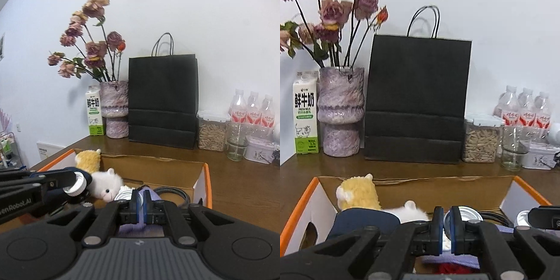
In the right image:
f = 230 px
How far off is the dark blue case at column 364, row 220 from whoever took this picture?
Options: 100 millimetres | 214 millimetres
214 millimetres

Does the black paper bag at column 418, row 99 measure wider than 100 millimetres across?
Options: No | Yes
Yes

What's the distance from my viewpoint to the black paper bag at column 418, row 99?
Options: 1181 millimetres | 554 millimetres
554 millimetres

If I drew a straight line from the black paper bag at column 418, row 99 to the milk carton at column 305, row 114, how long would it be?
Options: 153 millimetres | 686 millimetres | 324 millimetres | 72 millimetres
324 millimetres

